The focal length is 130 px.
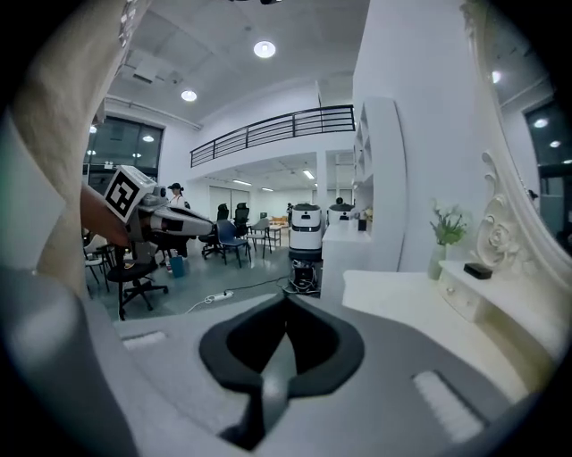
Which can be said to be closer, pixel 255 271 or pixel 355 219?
pixel 355 219

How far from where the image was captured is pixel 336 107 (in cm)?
285.4

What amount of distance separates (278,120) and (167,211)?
4.526 m

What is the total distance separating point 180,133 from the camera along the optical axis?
3.807 m

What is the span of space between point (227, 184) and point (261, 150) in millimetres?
2452

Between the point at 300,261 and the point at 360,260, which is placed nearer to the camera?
the point at 360,260

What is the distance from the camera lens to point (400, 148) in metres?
0.739

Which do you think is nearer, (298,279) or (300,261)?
(298,279)

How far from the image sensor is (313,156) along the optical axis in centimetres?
342.7

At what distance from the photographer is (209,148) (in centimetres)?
431.3

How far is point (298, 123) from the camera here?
3278mm

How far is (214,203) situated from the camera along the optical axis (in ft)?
17.128

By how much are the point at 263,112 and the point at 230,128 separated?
1.344 meters

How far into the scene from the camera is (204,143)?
439.4cm

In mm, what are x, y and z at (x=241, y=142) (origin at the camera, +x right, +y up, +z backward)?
(-1499, 2798, -3852)

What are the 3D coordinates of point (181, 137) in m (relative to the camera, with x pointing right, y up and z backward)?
(-4.162, 3.552, -3.916)

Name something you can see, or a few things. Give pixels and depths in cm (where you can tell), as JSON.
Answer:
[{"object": "small drawer box", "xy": [466, 294]}, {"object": "tall white shelf", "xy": [380, 179], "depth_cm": 85.0}, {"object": "tabletop", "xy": [420, 299]}]

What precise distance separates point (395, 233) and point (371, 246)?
0.693ft
